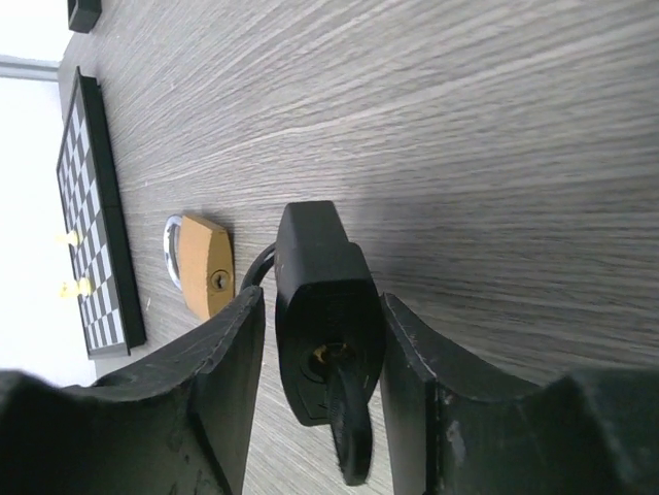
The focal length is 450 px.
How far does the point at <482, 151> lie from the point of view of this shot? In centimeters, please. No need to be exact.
13 centimeters
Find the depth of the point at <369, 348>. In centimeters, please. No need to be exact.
13 centimeters
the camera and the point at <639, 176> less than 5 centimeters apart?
no
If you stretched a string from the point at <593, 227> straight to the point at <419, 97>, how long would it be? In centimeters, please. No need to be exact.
7 centimeters
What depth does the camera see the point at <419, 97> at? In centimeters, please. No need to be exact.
14 centimeters
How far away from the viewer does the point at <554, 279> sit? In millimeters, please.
115 millimeters
